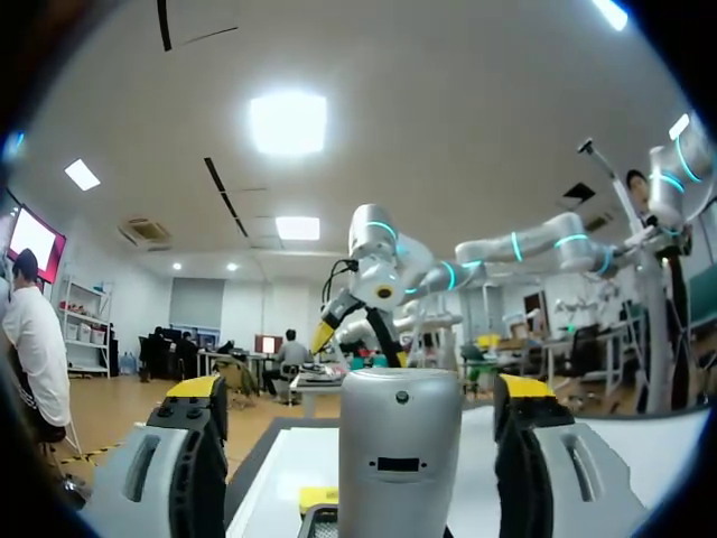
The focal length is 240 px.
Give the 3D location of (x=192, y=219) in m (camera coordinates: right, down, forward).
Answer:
(-2.459, -0.834, 2.666)

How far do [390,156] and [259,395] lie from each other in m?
4.387

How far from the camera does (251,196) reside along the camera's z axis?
2474 mm

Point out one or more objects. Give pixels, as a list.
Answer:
- probe (400, 450)

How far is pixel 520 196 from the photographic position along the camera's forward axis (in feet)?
8.051

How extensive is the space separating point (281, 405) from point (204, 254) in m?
2.957

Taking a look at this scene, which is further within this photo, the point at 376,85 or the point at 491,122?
the point at 491,122

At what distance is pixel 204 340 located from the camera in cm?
412.4

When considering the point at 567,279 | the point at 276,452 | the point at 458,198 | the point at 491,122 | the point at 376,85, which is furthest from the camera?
the point at 567,279

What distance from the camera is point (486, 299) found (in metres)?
4.417

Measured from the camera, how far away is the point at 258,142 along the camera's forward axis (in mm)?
1659

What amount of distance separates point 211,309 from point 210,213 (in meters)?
2.638

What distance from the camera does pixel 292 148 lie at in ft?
5.925

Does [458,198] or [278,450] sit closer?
[278,450]

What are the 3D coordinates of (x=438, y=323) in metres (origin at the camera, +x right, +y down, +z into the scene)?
(0.657, 0.407, 2.009)

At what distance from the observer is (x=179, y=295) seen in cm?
429.0

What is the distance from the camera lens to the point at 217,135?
1.515 meters

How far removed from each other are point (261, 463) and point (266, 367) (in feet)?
14.779
